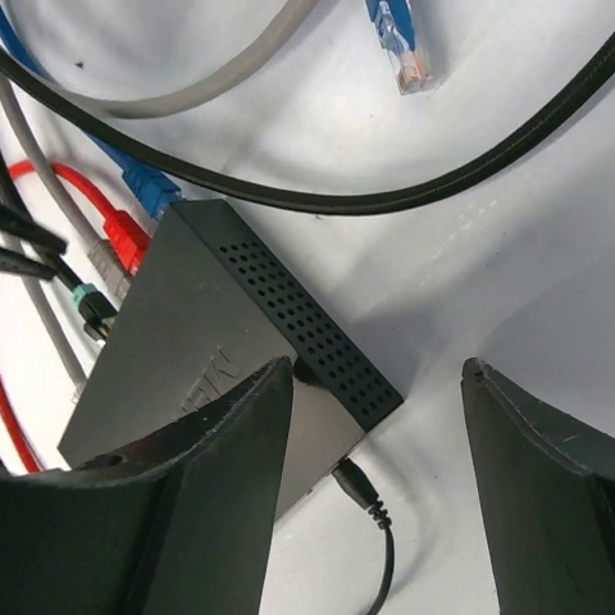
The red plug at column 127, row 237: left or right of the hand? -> left
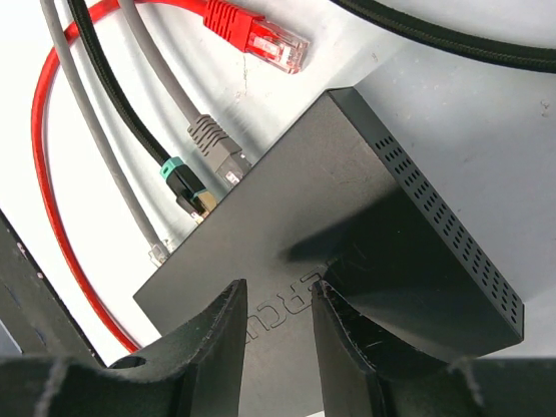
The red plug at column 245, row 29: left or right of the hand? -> left
